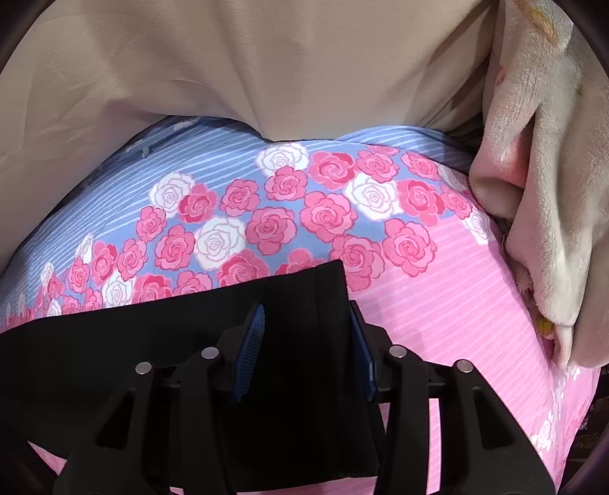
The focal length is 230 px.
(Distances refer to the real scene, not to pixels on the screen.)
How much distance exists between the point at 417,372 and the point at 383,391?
13 millimetres

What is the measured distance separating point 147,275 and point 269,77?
240 millimetres

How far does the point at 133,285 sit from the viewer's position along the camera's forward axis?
214mm

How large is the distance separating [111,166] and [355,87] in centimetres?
38.8

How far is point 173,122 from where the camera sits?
29.0 cm

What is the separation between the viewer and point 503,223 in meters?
0.220

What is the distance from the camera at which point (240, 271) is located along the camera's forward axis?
21.7cm

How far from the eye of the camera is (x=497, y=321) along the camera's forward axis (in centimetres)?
18.5

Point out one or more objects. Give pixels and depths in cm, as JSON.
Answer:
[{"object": "rose-print bedsheet", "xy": [438, 305], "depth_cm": 19.4}]

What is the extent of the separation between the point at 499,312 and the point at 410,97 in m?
0.276

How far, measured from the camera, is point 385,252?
8.45 inches

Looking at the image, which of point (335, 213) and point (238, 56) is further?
point (335, 213)

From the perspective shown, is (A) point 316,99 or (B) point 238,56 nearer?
(B) point 238,56

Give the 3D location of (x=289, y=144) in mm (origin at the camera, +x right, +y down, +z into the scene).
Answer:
(-16, -135, 267)

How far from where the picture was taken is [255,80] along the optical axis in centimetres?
17.6

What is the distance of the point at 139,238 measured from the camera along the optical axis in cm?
23.3

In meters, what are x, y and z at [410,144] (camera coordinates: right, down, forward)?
(0.144, -0.147, 0.268)

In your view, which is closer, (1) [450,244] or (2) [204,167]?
(1) [450,244]
